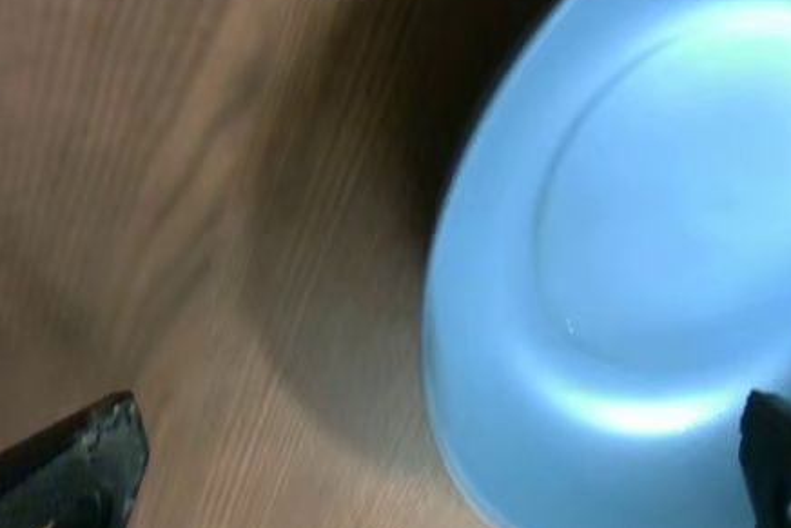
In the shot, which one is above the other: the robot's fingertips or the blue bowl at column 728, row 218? the blue bowl at column 728, row 218
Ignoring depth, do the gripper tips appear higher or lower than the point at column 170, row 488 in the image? higher
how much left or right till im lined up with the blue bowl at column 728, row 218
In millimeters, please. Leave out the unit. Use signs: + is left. -95
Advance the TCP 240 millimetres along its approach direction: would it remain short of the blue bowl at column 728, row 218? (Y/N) N
